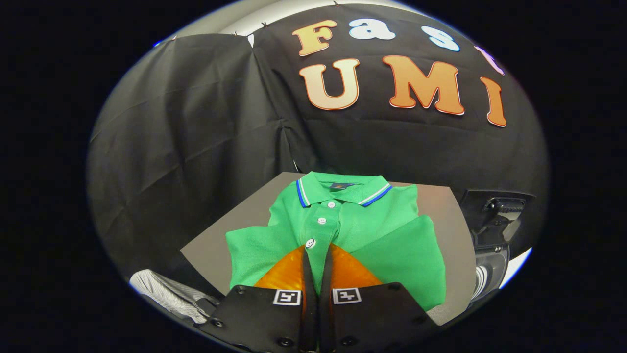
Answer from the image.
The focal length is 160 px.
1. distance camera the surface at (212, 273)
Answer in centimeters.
approximately 14.2 cm
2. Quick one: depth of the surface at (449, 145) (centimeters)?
approximately 54.8 cm
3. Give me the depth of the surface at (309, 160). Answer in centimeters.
approximately 96.0 cm
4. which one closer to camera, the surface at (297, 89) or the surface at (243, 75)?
the surface at (243, 75)
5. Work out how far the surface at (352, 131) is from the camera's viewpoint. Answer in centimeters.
approximately 75.6 cm
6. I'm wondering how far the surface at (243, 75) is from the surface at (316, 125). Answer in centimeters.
approximately 53.6 cm
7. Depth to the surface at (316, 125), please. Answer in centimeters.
approximately 82.4 cm
